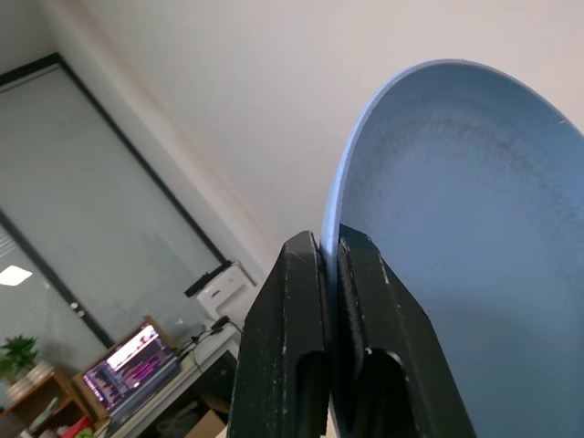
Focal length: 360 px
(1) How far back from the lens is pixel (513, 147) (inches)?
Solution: 6.7
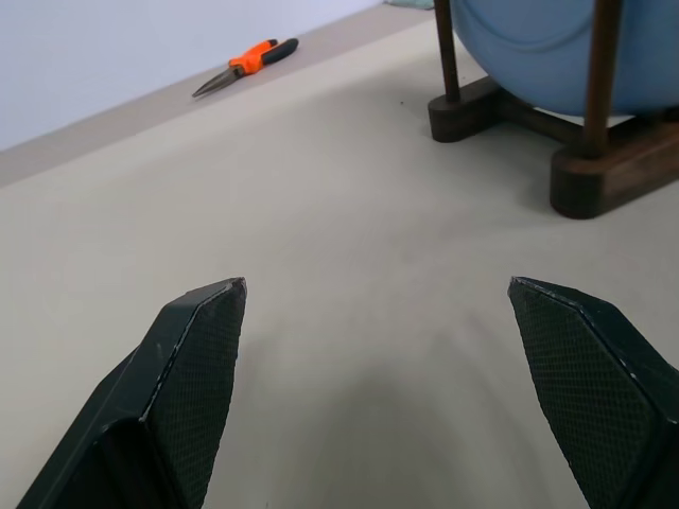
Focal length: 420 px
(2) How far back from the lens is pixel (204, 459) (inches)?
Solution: 2.8
